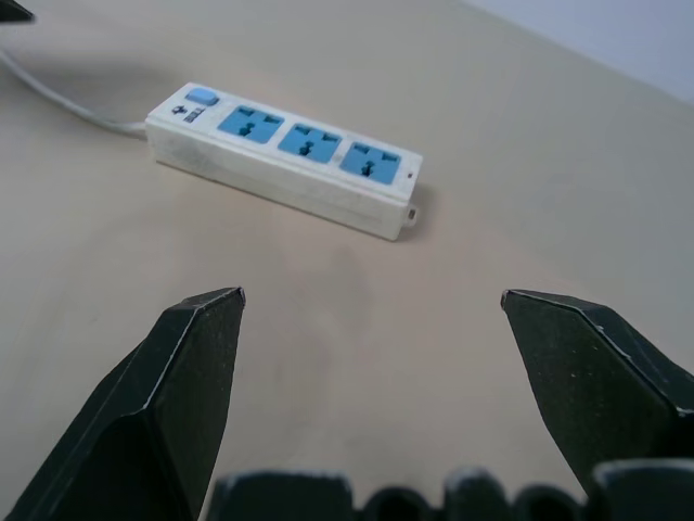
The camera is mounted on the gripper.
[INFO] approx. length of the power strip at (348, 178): 17.2 cm.
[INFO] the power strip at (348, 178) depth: 26.1 cm.
